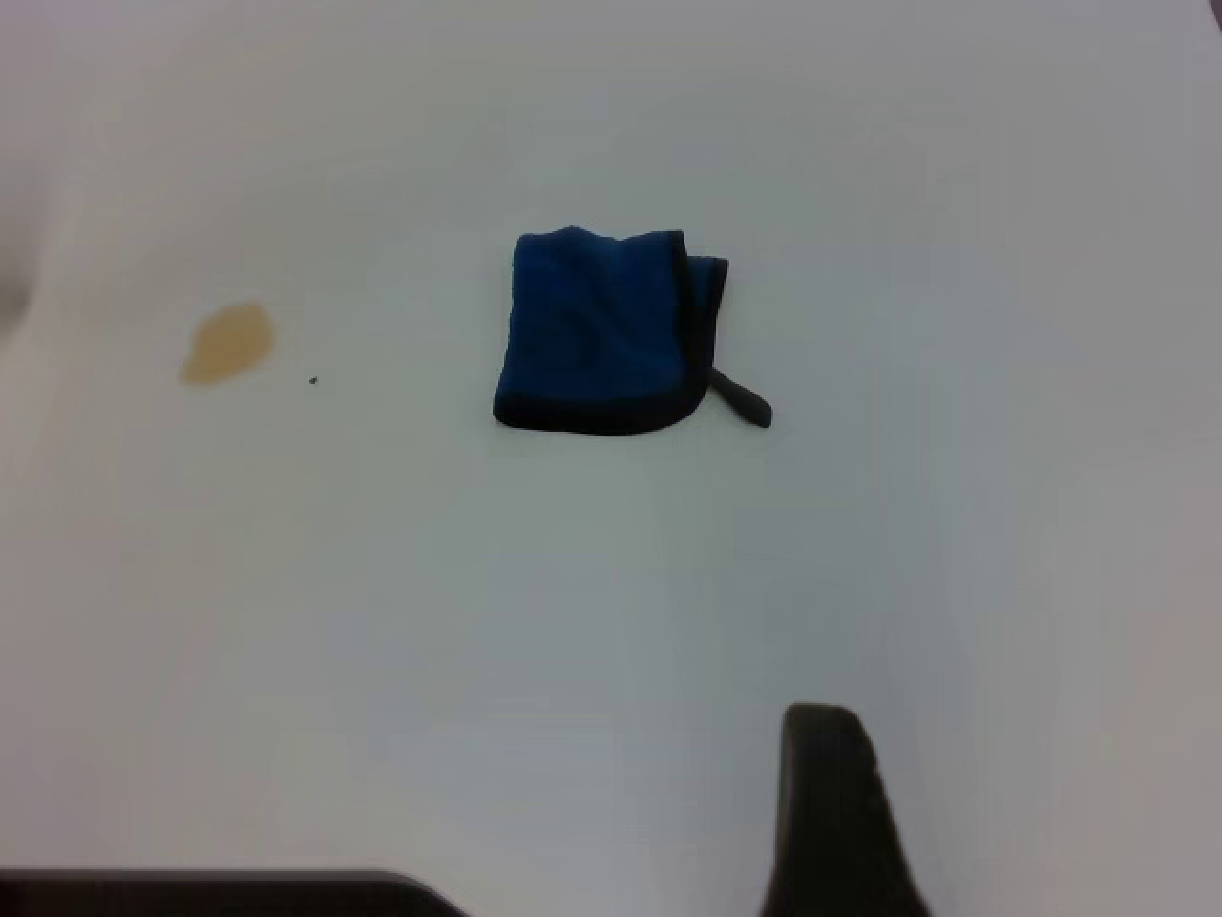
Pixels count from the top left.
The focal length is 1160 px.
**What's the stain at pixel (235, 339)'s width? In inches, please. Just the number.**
1.9

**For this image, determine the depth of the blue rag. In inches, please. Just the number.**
23.2

